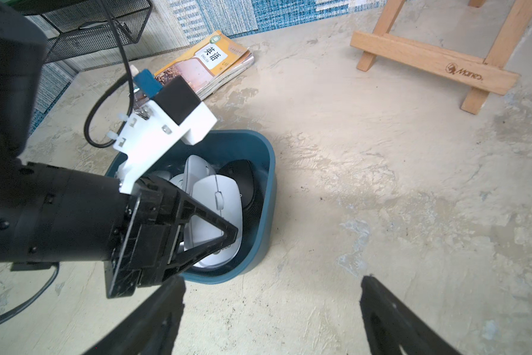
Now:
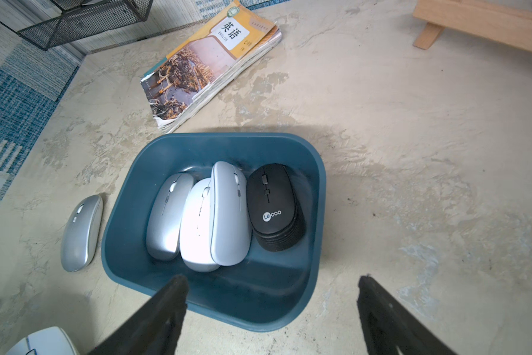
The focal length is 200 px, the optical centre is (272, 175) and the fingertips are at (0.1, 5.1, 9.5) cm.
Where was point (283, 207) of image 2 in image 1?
[243, 192]
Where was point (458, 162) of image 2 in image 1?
[386, 155]
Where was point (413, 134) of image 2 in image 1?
[353, 135]
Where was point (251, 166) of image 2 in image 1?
[221, 163]
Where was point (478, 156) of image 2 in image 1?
[401, 150]
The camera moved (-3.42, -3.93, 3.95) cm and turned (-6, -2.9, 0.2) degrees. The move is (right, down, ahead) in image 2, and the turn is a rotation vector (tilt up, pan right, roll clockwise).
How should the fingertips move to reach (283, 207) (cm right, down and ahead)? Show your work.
Same point in image 1: (243, 192)
Lens distortion: small
Without the rotation = (243, 192) rotated by (6, 2.9, -0.2) degrees = (253, 171)
Shift in y = 171 - 207 = -36 px
Pixels from centre = 171 - 175 = -4 px
Depth = (focal length · move down - pixels from centre · move ahead) / shift = (200 · (-3.93) - (-4) · 3.95) / (-36) = (-786 - (-15.8)) / (-36) = -770.2 / (-36) = 21.4 cm
Right of the camera ≈ 1.2 cm
Down from the camera ≈ 3.2 cm
From the fingertips = (right, down, depth) - fingertips = (1.2, 3.2, 21.4) - (0.1, 5.1, 9.5) = (1.1, -1.9, 11.9) cm
Between the fingers? no
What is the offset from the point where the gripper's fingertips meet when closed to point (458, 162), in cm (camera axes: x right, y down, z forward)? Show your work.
Same point in image 1: (386, 155)
Lens distortion: small
Without the rotation = (386, 155) rotated by (6, 2.9, -0.2) degrees = (402, 132)
Shift in x = 402 - 458 = -56 px
Pixels from centre = 402 - 272 = 130 px
Depth = (focal length · move right - pixels from centre · move ahead) / shift = (200 · (-3.42) - 130 · 3.95) / (-56) = (-684 - 513.5) / (-56) = -1197.5 / (-56) = 21.4 cm
Right of the camera = (x - centre x) · depth / focal length = (458 - 272) · 21.4 / 200 = 19.9 cm
Down from the camera = (y - centre y) · depth / focal length = (162 - 175) · 21.4 / 200 = -1.4 cm
From the fingertips = (right, down, depth) - fingertips = (19.9, -1.4, 21.4) - (0.1, 5.1, 9.5) = (19.8, -6.5, 11.9) cm
Between the fingers? no
